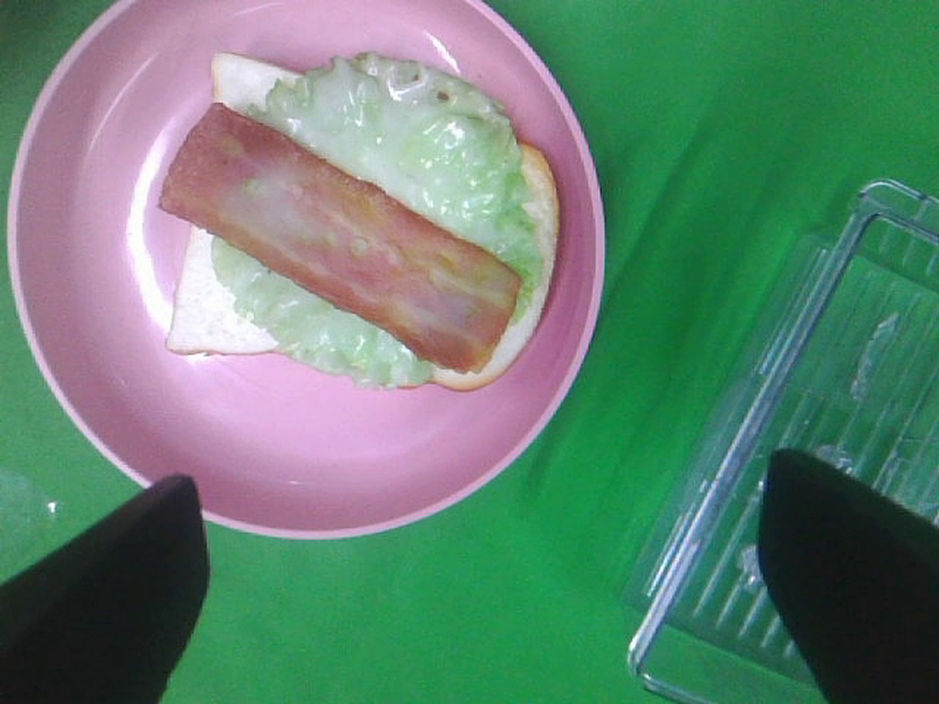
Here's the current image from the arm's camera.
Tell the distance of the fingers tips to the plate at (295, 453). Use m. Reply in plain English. Looks like 0.180 m.
